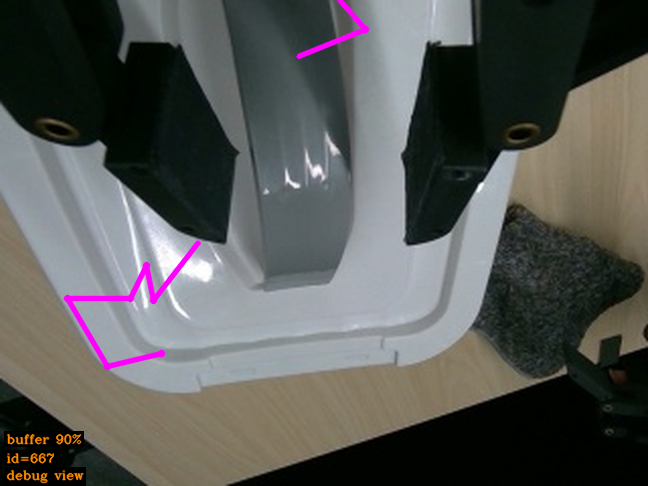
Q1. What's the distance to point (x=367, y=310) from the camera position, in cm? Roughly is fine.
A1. Approx. 22 cm

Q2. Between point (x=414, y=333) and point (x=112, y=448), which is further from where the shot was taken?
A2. Point (x=112, y=448)

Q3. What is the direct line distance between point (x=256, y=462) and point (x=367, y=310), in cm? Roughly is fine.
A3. Approx. 36 cm

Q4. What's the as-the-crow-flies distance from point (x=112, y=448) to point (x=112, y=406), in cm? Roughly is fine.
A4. Approx. 7 cm

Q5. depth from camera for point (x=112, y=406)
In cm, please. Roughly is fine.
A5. Approx. 41 cm

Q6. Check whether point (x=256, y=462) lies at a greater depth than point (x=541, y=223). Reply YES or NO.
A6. YES

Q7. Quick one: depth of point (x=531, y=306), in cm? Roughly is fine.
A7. Approx. 34 cm

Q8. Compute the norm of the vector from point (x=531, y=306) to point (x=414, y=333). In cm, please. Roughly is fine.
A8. Approx. 18 cm

